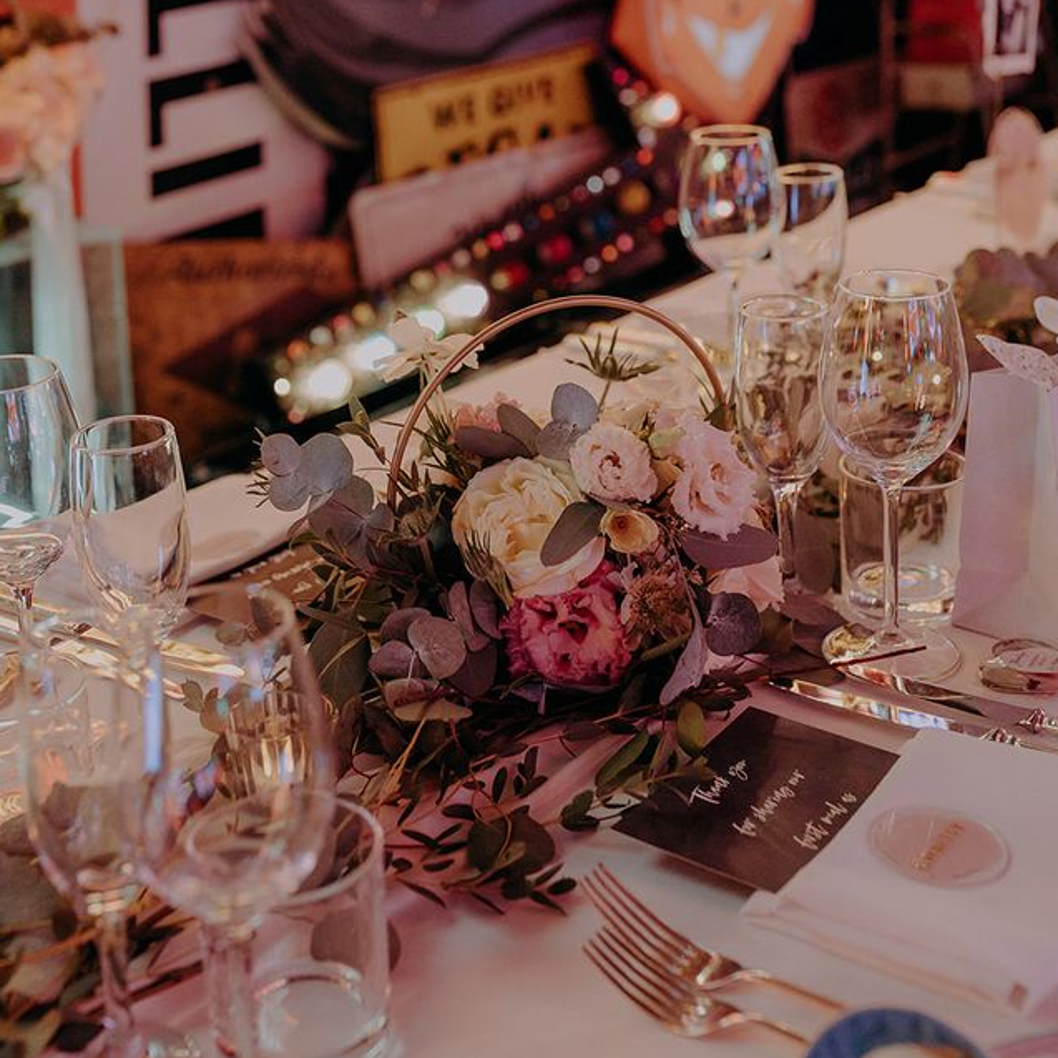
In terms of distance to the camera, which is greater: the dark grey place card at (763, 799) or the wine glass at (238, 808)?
the dark grey place card

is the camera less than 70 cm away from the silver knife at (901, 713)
no

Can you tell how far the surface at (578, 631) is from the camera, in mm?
around 1178 mm

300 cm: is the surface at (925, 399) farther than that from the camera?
no

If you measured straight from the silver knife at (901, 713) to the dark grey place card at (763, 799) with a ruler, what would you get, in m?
around 0.128 m

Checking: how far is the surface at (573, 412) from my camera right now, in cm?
around 121.7 cm

